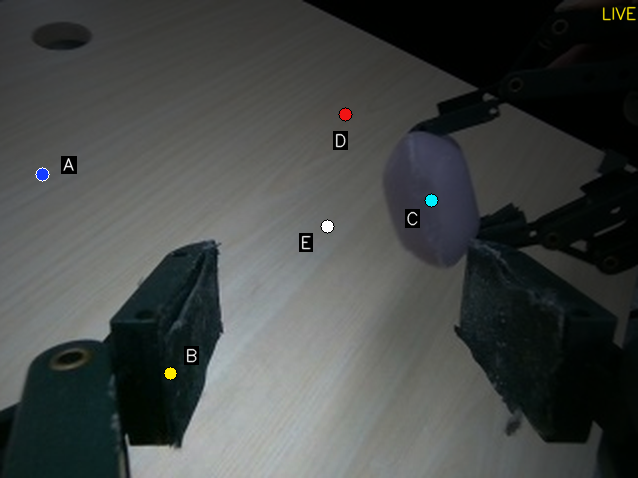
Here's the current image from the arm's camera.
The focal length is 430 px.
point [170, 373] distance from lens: 7.1 centimeters.
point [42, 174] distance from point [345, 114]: 25.0 centimeters.
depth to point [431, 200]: 15.5 centimeters.
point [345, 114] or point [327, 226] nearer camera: Point [327, 226].
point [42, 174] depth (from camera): 29.3 centimeters.
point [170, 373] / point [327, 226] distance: 24.3 centimeters.
